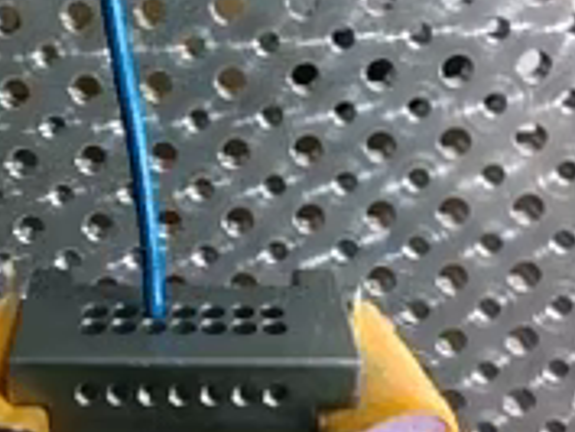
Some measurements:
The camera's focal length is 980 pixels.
Query: Point to a grey connector, then give the depth in millimeters. If something is missing from the image, reply "n/a".
Result: (186,342), 116 millimeters
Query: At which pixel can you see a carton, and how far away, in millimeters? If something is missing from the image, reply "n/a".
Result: n/a
